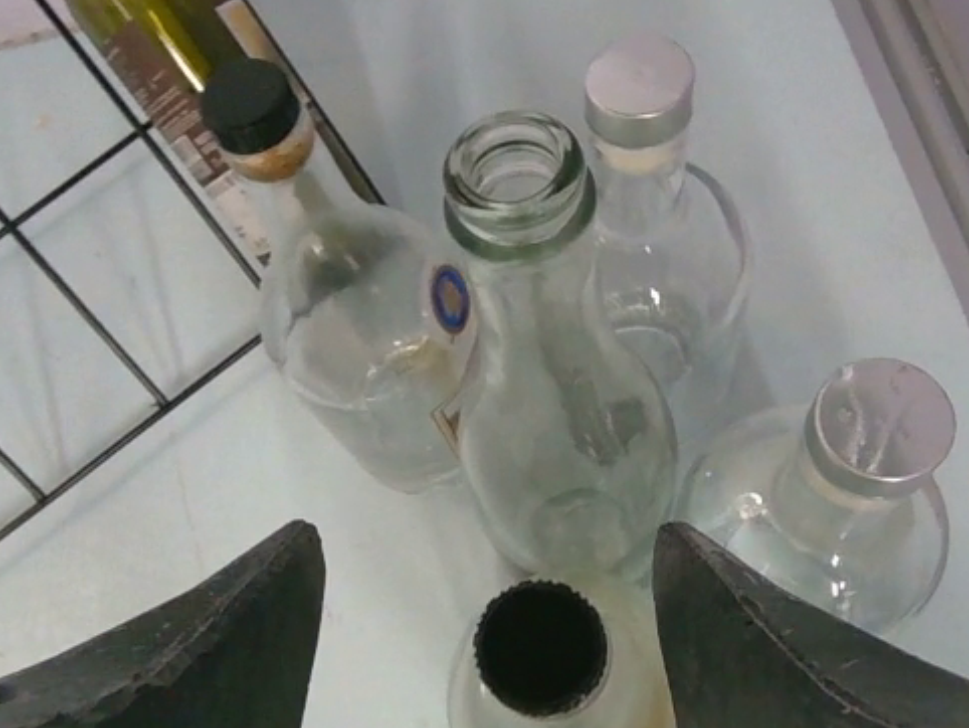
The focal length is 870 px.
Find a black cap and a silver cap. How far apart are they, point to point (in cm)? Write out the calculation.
Black cap: pixel (252, 109), depth ~ 24.9 cm
Silver cap: pixel (642, 69), depth ~ 25.9 cm
Gap across the image ~ 11.5 cm
Depth gap = 25.9 - 24.9 = 1.0 cm
Total distance = sqrt(gap across the image**2 + depth gap**2) = sqrt(11.5**2 + 1.0**2) = 11.5 cm
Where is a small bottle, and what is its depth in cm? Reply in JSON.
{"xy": [559, 692], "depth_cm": 18.0}
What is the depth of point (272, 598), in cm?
11.7
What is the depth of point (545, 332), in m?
0.206
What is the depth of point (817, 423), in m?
0.213
